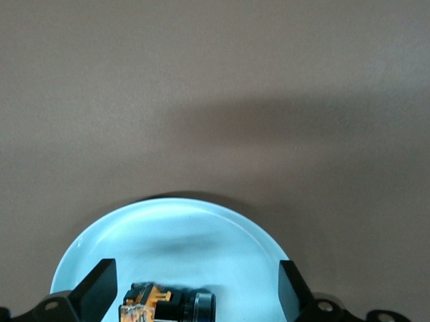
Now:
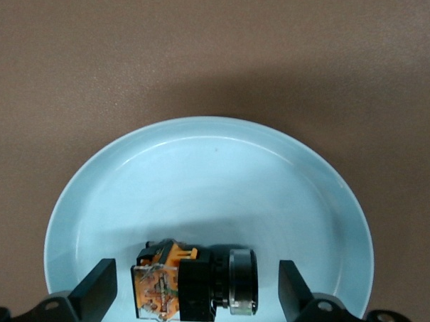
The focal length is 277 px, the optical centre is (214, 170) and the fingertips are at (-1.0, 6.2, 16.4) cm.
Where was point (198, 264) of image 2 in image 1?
[170, 306]
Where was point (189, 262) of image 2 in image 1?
[163, 304]
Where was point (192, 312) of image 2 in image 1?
out of view
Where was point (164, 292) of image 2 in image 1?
out of view
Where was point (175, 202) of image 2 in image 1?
[156, 254]
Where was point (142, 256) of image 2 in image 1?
[128, 297]
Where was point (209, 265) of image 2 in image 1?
[179, 306]
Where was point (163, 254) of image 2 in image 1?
[144, 296]
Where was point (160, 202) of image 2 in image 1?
[144, 253]
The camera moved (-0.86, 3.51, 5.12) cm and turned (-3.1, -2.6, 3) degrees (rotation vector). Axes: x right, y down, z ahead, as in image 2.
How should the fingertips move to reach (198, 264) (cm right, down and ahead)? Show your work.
In image 1: (170, 306)
Lens distortion: small
With the camera's turn undone = (170, 306) rotated by (3.1, 2.6, -3) degrees = (190, 289)
Parallax in y = 289 - 264 = 25 px
Pixels from centre = 289 - 170 = 119 px
Depth = (focal length · move down - pixels from centre · move ahead) / parallax = (277 · 3.51 - 119 · 5.12) / 25 = (972.27 - 609.28) / 25 = 362.99 / 25 = 14.5 cm
Right of the camera = (x - centre x) · depth / focal length = (198 - 214) · 14.5 / 277 = -0.8 cm
Down from the camera = (y - centre y) · depth / focal length = (264 - 170) · 14.5 / 277 = 4.9 cm
Offset = (right, down, depth) - fingertips = (-0.8, 4.9, 14.5) - (-1.0, 6.2, 16.4) = (0.2, -1.3, -1.9) cm
Would closing now pinch that exact spot? maybe
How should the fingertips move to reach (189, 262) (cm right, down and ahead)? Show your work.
In image 1: (163, 304)
Lens distortion: small
With the camera's turn undone = (163, 304) rotated by (3.1, 2.6, -3) degrees = (183, 287)
Parallax in y = 287 - 262 = 25 px
Pixels from centre = 287 - 170 = 117 px
Depth = (focal length · move down - pixels from centre · move ahead) / parallax = (277 · 3.51 - 117 · 5.12) / 25 = (972.27 - 599.04) / 25 = 373.23 / 25 = 14.9 cm
Right of the camera = (x - centre x) · depth / focal length = (189 - 214) · 14.9 / 277 = -1.3 cm
Down from the camera = (y - centre y) · depth / focal length = (262 - 170) · 14.9 / 277 = 4.9 cm
Offset = (right, down, depth) - fingertips = (-1.3, 4.9, 14.9) - (-1.0, 6.2, 16.4) = (-0.3, -1.3, -1.5) cm
Would closing now pinch that exact spot? maybe
